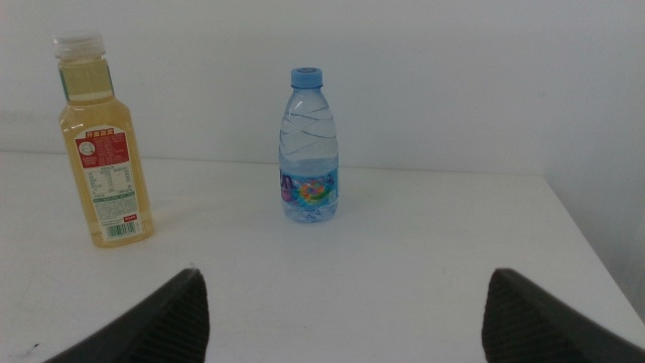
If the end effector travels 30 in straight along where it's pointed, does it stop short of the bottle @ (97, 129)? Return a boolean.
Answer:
false
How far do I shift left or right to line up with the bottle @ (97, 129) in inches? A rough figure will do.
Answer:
8 in left
